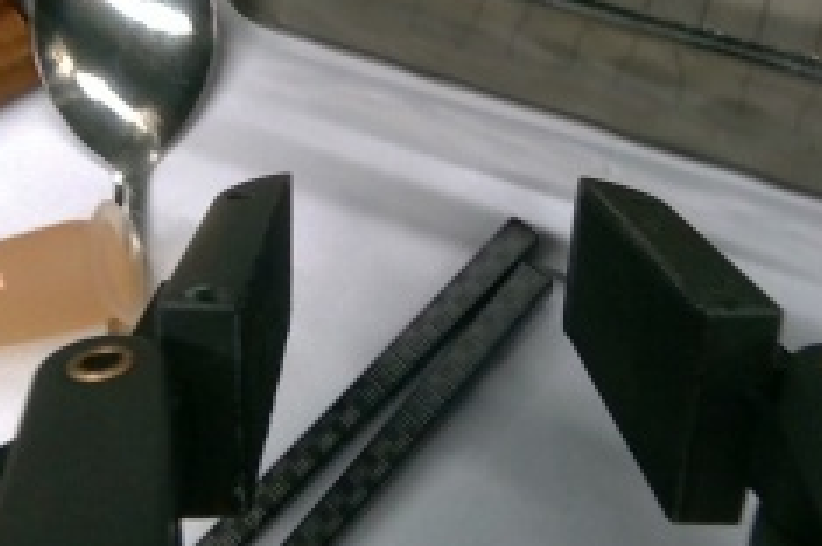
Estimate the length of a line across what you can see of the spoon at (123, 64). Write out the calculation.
Physical span ≈ 3.4 cm
Edge pixels: (36, 64), (211, 64)
Span in pixels = 211 − 36 = 175 px
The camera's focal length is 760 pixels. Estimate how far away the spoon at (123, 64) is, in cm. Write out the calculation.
Depth = focal length × physical span / span in pixels = 760 × 3.4 / 175 = 14.8 cm
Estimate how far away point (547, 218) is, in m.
0.132
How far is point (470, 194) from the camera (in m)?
0.136
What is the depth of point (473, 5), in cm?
12.1
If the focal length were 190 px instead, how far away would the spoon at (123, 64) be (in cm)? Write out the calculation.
Depth = focal length × physical span / span in pixels = 190 × 3.4 / 175 = 3.7 cm
